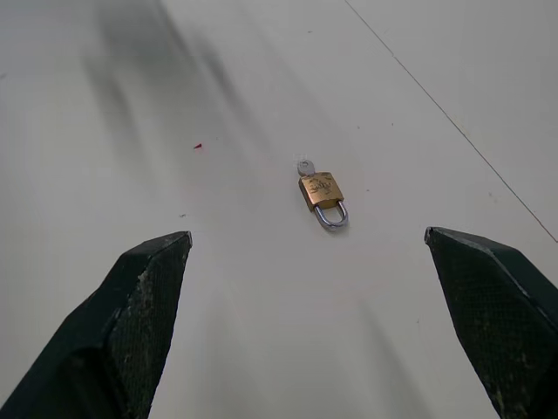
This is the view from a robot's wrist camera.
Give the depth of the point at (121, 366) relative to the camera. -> Approximately 6.0 centimetres.
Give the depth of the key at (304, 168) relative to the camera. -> Approximately 24.2 centimetres.
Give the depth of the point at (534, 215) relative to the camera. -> Approximately 25.8 centimetres.
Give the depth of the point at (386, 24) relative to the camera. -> Approximately 37.0 centimetres.
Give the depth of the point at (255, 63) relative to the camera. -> Approximately 29.7 centimetres.
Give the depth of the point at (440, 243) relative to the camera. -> Approximately 9.4 centimetres.
